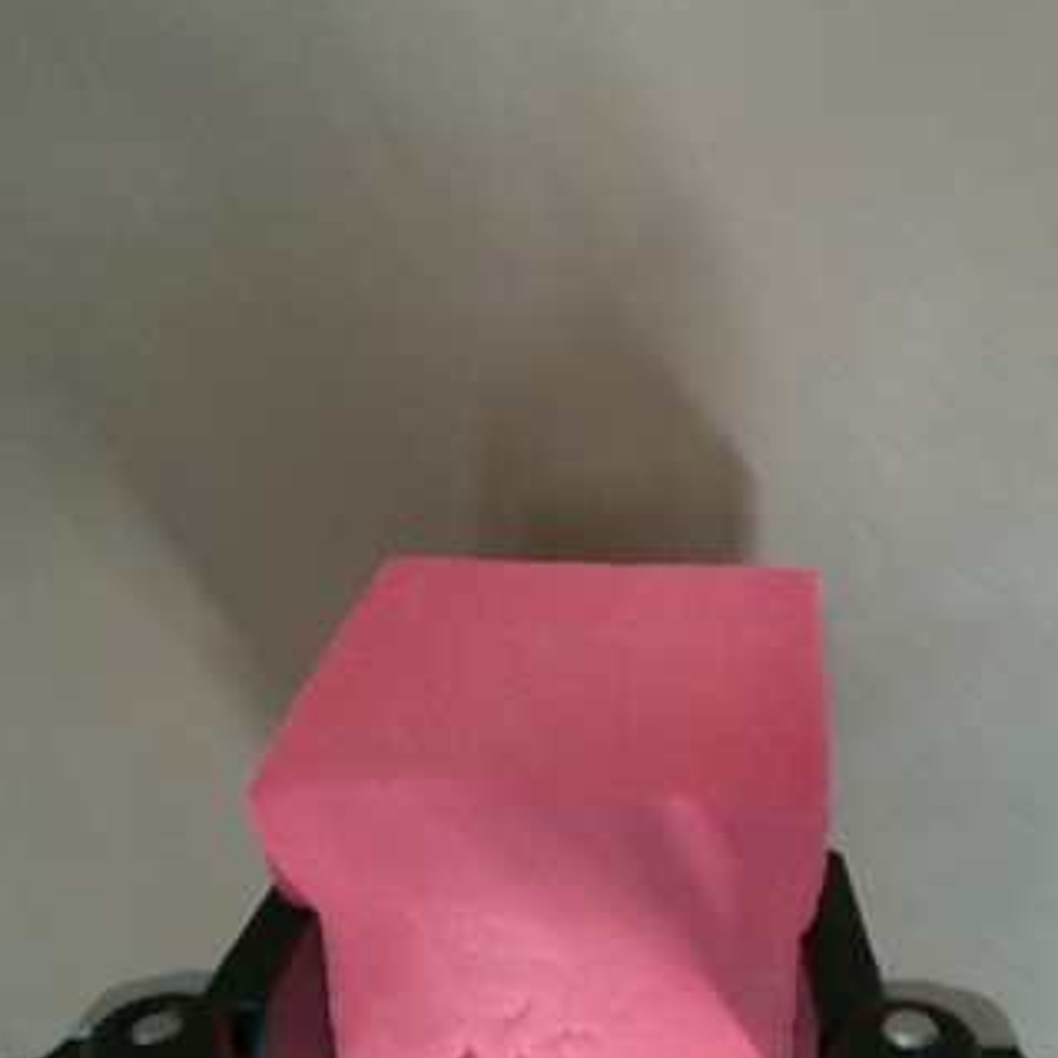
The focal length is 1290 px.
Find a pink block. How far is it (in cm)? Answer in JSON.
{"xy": [545, 777], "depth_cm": 13.1}
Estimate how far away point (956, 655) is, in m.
0.210
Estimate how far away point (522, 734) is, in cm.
13.7
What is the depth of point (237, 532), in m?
0.200
